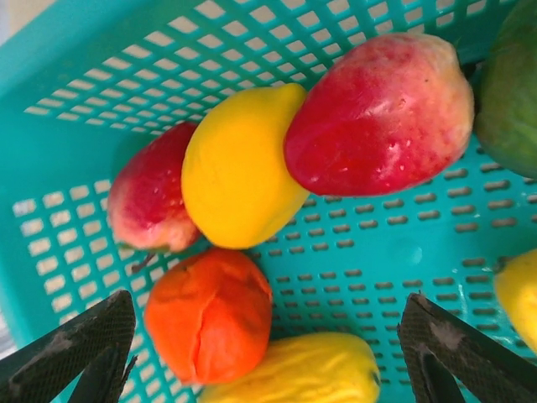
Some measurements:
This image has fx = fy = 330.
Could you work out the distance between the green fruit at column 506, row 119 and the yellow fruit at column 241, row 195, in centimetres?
9.7 cm
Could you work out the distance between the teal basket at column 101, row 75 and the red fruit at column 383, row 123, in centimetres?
10.5 cm
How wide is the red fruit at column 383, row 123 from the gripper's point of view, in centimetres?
6.7 cm
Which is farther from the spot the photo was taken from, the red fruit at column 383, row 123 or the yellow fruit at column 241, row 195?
the yellow fruit
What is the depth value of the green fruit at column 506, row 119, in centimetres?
10.5 cm
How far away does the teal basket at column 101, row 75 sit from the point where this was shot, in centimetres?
12.4 cm
